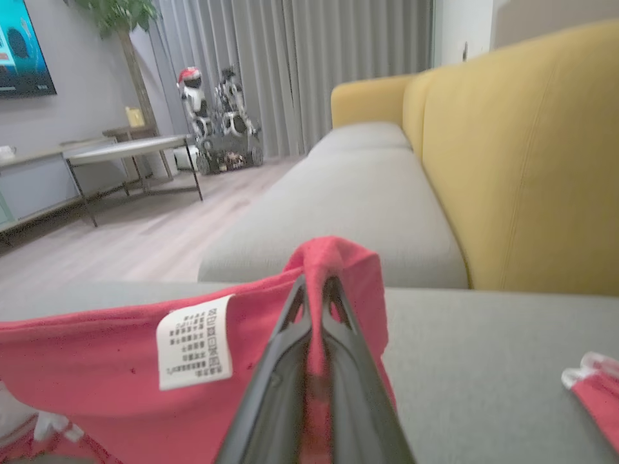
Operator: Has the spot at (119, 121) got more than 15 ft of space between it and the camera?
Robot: no
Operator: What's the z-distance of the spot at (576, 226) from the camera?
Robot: 1.5 ft
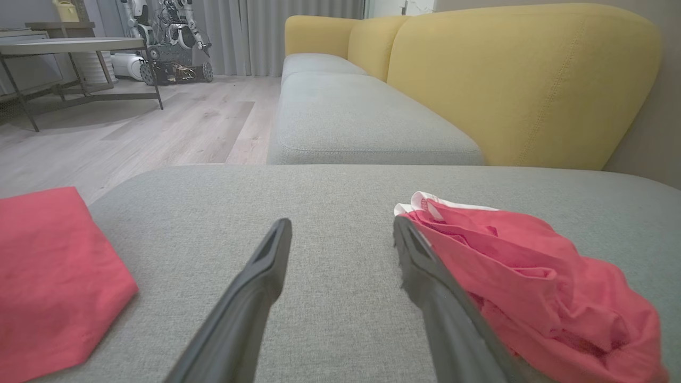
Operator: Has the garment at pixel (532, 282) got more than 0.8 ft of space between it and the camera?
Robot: no
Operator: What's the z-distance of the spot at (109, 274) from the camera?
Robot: 0.7 ft
